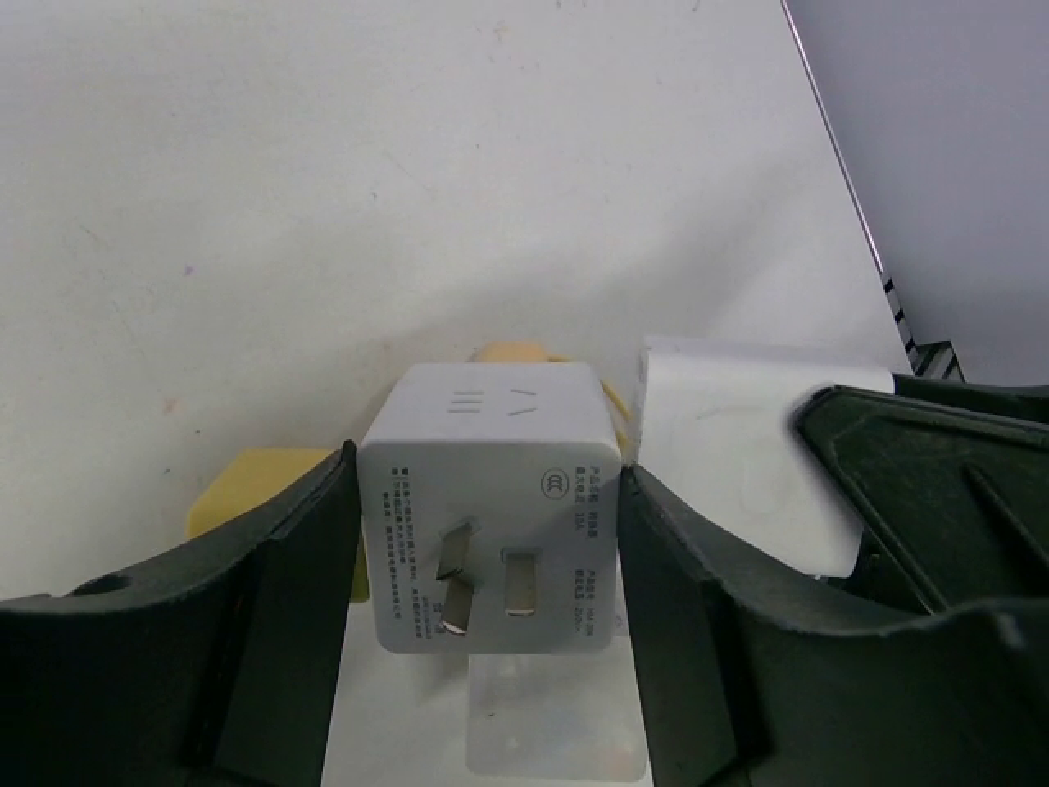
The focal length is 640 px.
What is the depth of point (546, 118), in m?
0.298
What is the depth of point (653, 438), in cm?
14.8
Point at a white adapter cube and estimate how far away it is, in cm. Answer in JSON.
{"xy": [489, 463], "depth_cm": 13.6}
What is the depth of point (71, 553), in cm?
16.4
